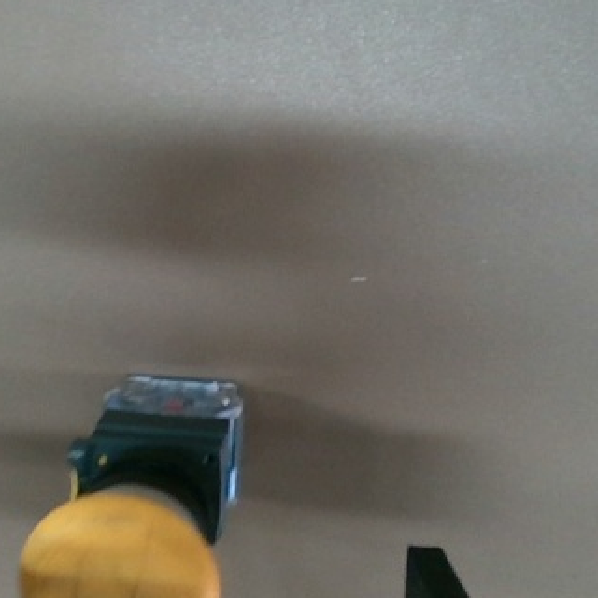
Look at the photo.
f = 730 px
Prompt: Fingertips to the yellow button at [120, 580]: how far? A rough figure will do. Spell it out.
Response: three centimetres

